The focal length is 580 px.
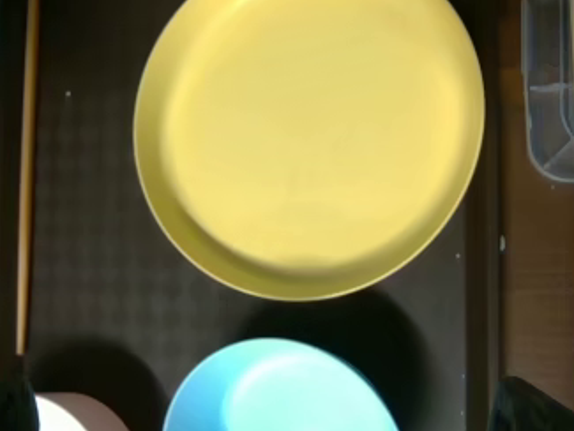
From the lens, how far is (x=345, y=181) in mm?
300

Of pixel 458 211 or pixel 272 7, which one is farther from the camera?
pixel 272 7

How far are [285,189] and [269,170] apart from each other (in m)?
0.01

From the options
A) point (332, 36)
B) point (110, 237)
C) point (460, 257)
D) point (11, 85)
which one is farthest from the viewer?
point (11, 85)

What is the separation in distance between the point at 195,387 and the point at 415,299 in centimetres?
11.9

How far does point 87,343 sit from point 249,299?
0.11 m

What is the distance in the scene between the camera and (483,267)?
11.07 inches

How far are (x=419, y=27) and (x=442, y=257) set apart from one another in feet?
0.37

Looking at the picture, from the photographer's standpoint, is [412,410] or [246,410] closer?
[412,410]

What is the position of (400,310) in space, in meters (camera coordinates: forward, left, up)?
(0.292, -0.056, -0.048)

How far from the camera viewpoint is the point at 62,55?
14.24 inches

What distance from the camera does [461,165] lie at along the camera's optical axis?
0.894 ft

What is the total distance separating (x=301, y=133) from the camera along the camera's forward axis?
1.013 ft

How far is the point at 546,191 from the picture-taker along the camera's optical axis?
275 millimetres

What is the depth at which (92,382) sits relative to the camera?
13.51 inches

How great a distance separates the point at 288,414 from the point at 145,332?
9.7 centimetres

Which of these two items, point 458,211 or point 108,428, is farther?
point 108,428

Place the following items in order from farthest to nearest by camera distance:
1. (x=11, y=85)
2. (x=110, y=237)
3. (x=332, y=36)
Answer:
(x=11, y=85)
(x=110, y=237)
(x=332, y=36)

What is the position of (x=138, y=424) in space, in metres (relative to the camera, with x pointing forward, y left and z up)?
(0.333, 0.088, -0.123)

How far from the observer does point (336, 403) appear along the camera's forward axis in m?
0.29

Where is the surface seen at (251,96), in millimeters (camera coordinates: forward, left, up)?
(318, 20, 66)

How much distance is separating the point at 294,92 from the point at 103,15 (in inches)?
5.51

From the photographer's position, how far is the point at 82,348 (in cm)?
34.7
